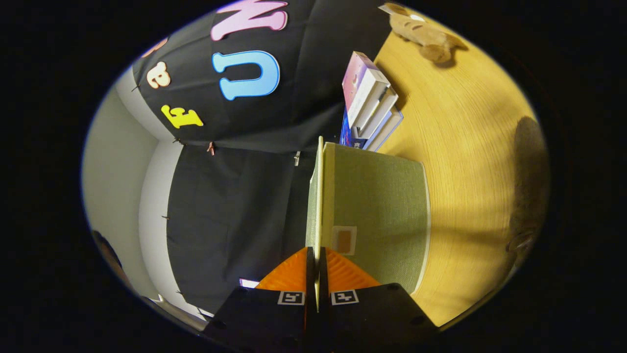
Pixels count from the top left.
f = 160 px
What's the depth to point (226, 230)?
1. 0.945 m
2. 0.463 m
1
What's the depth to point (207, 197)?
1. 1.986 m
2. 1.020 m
2
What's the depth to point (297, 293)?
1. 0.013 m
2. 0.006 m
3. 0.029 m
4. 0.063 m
4
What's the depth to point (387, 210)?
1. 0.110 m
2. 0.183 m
2
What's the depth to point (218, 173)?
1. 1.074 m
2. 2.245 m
1
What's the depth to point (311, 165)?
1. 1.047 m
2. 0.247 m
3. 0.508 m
1
